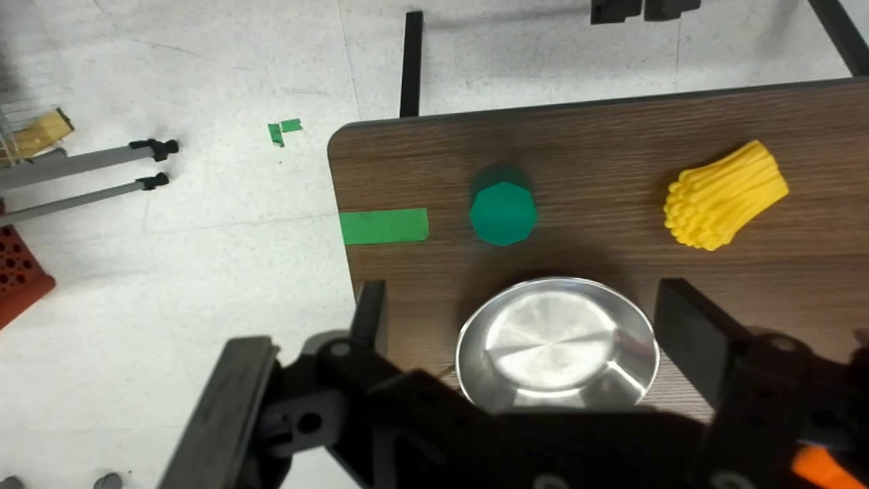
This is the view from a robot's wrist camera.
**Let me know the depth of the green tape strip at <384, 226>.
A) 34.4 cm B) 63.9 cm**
A)

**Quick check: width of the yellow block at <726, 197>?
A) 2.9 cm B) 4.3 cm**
B)

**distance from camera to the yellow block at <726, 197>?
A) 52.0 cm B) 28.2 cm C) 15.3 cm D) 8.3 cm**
B)

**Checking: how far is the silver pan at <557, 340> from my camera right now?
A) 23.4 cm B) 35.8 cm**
B)

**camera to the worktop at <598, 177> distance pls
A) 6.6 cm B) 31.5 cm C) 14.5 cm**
B)

